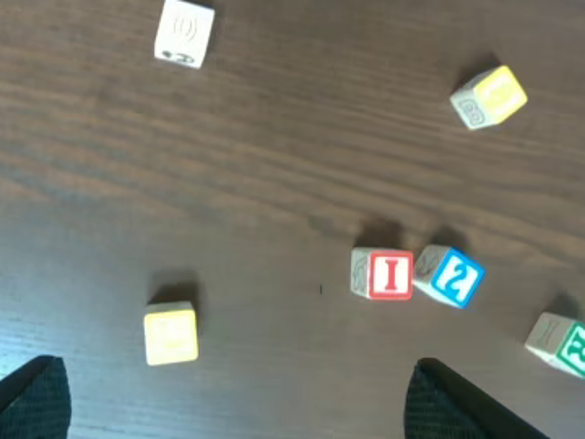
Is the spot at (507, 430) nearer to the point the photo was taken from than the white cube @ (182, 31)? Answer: yep
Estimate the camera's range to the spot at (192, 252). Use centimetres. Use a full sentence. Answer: Along the camera's viewing axis, the spot at (192, 252) is 34.1 cm out.
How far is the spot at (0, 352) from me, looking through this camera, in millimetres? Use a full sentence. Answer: Looking through the camera, the spot at (0, 352) is about 310 mm away.
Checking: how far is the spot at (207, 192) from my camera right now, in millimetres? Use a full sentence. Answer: The spot at (207, 192) lies at roughly 343 mm from the camera.
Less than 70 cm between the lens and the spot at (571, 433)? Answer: yep
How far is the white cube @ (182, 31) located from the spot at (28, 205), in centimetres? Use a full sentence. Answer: As the crow flies, the white cube @ (182, 31) to the spot at (28, 205) is 14.4 cm.
